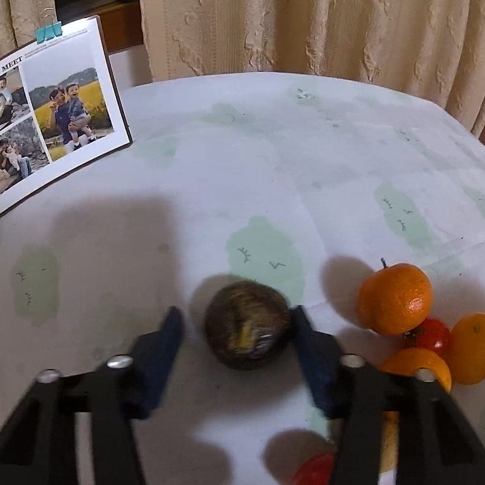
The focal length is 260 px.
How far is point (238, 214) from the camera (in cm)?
16.9
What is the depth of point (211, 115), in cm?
25.4
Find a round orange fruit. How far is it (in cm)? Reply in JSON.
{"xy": [396, 297], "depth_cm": 9.9}
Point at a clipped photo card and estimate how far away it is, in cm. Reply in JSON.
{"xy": [40, 113], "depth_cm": 15.9}
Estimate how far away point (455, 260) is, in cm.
14.4
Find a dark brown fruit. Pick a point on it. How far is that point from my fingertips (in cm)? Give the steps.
Where the fingertips would meet: at (235, 312), depth ≈ 13.1 cm
Dark brown fruit: at (247, 321), depth ≈ 10.2 cm
Forward = object depth − fingertip depth = 10.2 − 13.1 = -2.9 cm
Right of the fingertips ≈ 0.5 cm
Down from the fingertips ≈ -0.4 cm
Straight-line distance = √(forward² + right² + down²) = √((-2.9)² + 0.5² + (-0.4)²) = 3.0 cm
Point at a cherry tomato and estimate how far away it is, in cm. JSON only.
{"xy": [431, 335], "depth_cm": 9.6}
